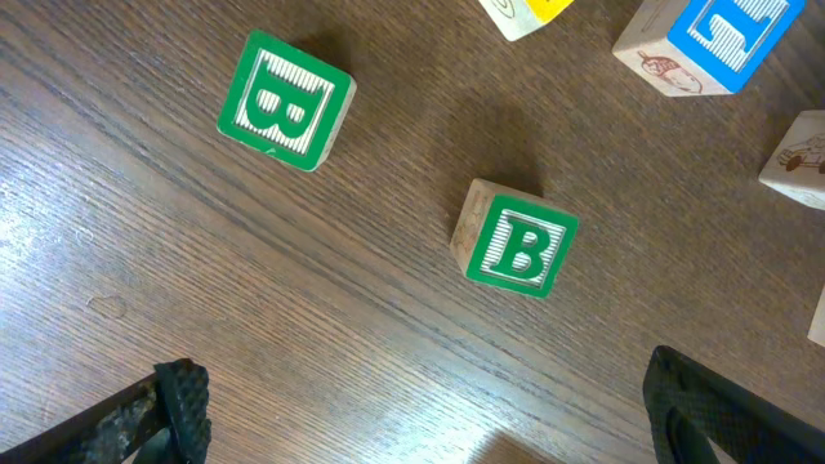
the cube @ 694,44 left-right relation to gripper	right
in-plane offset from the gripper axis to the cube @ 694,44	right: 8.3 centimetres and up: 6.8 centimetres
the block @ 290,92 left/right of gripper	left
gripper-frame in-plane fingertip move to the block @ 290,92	left: 3.4 centimetres and up: 5.6 centimetres
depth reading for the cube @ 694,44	12.1 centimetres
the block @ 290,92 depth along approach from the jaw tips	5.1 centimetres
